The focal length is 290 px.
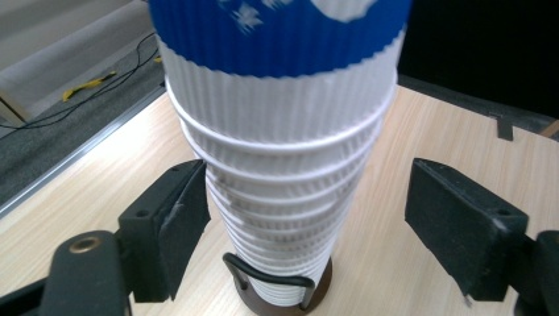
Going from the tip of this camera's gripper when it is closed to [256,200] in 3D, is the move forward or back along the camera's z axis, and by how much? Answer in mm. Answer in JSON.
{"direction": "back", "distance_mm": 18}

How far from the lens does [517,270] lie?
62 millimetres

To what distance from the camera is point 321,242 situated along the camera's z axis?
0.158 metres

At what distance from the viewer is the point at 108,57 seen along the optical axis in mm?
1630

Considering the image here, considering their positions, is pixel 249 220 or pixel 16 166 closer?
pixel 249 220

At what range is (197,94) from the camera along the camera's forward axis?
8.5cm

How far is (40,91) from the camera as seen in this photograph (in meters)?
1.433

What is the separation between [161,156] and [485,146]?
48.2 cm

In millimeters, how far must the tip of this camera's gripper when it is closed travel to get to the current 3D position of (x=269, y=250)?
62

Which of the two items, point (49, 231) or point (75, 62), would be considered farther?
point (75, 62)

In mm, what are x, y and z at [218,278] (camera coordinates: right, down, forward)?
(-68, 133, 314)

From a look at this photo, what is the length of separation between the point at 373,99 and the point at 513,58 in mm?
1053

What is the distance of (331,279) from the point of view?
305 millimetres

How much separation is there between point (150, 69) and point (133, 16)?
579 millimetres

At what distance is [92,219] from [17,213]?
0.315ft

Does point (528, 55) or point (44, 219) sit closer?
point (44, 219)

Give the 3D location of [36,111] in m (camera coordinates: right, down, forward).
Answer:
(-1.160, -0.224, 1.350)

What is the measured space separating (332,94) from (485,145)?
0.460 metres

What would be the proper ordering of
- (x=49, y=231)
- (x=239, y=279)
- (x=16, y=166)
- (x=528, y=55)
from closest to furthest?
(x=239, y=279)
(x=49, y=231)
(x=528, y=55)
(x=16, y=166)

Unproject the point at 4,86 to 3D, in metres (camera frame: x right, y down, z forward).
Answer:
(-1.335, -0.349, 1.380)

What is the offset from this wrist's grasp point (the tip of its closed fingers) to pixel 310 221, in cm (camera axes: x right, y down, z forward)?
(0.4, 2.1, 1.5)

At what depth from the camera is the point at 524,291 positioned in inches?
2.40

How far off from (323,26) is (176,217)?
2.34 inches

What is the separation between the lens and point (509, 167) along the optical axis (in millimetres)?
406

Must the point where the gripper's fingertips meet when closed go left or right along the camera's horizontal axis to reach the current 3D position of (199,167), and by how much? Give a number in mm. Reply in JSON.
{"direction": "left", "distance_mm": 36}

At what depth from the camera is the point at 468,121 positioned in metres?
0.459

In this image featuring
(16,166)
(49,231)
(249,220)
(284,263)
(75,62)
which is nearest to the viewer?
(249,220)
